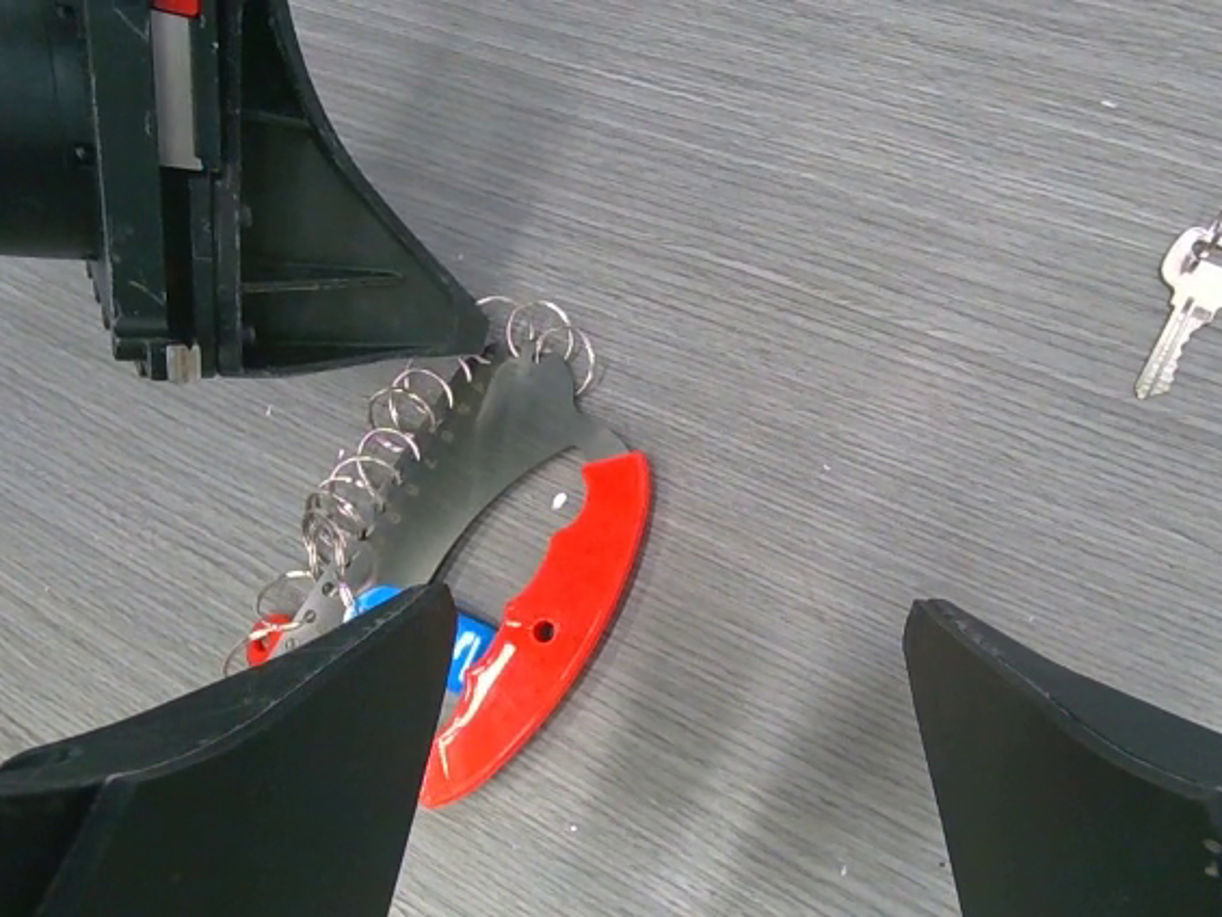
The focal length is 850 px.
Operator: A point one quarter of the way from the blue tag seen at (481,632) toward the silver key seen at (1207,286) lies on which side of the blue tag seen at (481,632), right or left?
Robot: Right.
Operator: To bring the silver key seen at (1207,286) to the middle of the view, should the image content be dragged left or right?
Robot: Left.
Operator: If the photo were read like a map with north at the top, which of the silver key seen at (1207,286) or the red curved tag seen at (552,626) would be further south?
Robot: The red curved tag.
